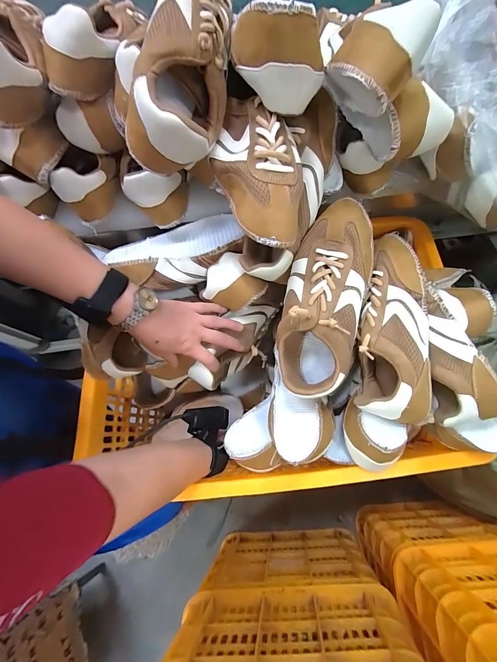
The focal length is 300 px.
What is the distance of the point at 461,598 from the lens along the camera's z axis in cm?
45.9

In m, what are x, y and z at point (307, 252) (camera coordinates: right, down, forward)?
(0.074, -0.101, 0.356)

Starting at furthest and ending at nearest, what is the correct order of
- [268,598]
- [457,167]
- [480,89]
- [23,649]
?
1. [23,649]
2. [268,598]
3. [457,167]
4. [480,89]

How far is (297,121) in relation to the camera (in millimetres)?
330

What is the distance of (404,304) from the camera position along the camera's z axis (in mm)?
346

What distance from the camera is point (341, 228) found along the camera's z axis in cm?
34.5

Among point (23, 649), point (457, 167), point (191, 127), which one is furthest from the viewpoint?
point (23, 649)

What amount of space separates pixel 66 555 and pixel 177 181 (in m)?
0.395

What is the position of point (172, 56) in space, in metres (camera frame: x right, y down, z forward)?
(-0.065, -0.239, 0.245)

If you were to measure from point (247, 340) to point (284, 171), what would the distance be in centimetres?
26.1

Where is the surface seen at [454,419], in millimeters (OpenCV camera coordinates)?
(248, 103, 346)

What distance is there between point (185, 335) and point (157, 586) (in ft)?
3.619

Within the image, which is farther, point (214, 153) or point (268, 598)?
point (268, 598)

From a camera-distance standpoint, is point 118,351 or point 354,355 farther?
point 118,351

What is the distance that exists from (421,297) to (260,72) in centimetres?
29.8

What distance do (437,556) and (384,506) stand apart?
37.0 cm

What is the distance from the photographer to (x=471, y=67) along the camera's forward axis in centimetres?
29.8

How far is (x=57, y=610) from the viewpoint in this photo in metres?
0.826

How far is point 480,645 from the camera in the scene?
0.374 m

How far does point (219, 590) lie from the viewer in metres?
0.663

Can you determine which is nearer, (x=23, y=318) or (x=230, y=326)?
(x=230, y=326)

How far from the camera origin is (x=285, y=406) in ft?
1.342

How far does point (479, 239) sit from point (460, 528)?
0.968 metres
